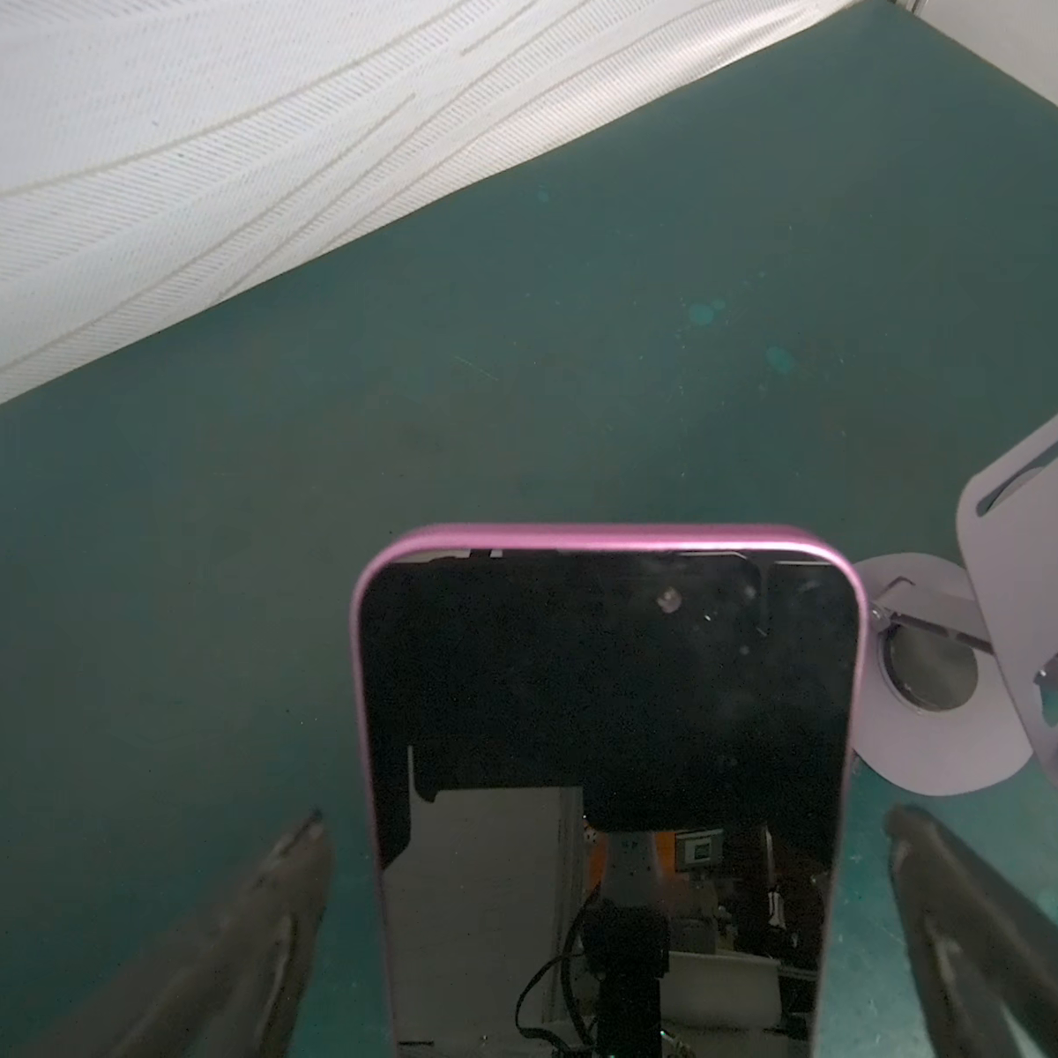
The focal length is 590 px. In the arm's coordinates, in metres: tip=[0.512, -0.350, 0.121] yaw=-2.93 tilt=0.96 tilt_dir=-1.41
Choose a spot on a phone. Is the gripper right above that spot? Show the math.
Phone: pixel (604, 681)
Going straight down, the gripper lands at: (603, 851)
Gap right in the image ~ -0.001 m
Gap up in the image ~ 0.019 m
Image right, in the arm's axes = (cos(yaw), sin(yaw)) = (cos(-2.93), sin(-2.93)) = (-0.978, -0.210)
Image up, in the arm's axes = (-sin(yaw), cos(yaw)) = (0.210, -0.978)
Move = gap right * image right + gap up * image up = -0.001 * (-0.978, -0.210) + 0.019 * (0.210, -0.978) = (0.005, -0.018) m
Target = tip + move = (0.512, -0.350) + (0.005, -0.018) = (0.517, -0.368) m
Length of the move = sqrt(0.005**2 + (-0.018)**2) = 0.019 m
Lined up (within 0.02 m)? 0.019 < 0.02, so yes
